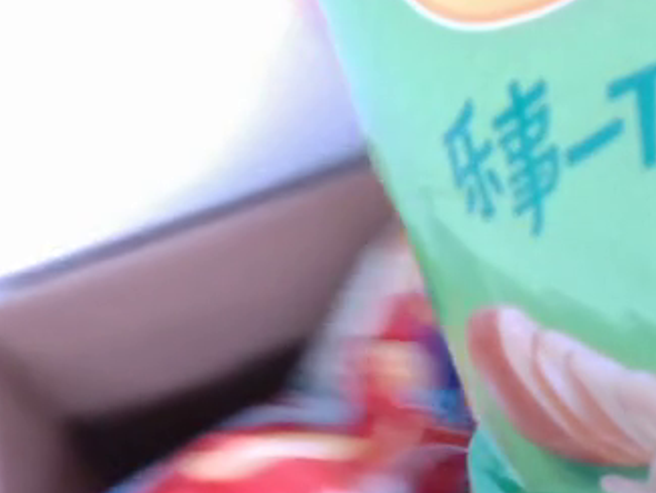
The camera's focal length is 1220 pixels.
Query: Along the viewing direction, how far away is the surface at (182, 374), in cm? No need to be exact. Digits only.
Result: 43
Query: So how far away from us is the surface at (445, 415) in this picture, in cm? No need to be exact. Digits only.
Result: 36
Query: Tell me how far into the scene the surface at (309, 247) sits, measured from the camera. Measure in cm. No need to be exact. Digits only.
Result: 40
